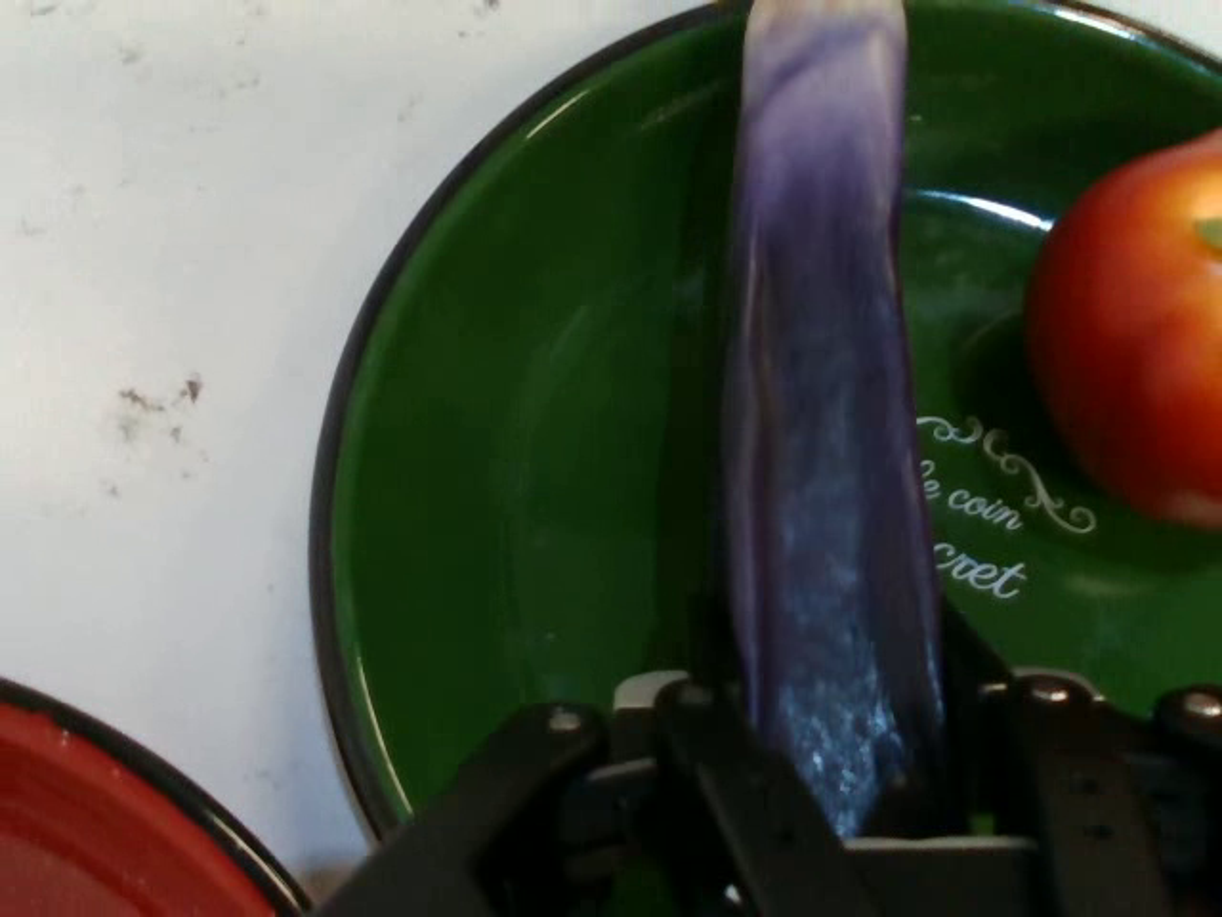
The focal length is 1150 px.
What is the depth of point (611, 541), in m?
0.234
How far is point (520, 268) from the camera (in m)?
0.239
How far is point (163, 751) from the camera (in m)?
0.222
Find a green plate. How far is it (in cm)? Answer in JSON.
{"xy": [518, 497], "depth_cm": 23.5}
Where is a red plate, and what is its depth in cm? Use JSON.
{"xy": [96, 810], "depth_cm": 19.1}
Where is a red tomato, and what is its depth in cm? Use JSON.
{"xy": [1137, 342], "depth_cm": 19.6}
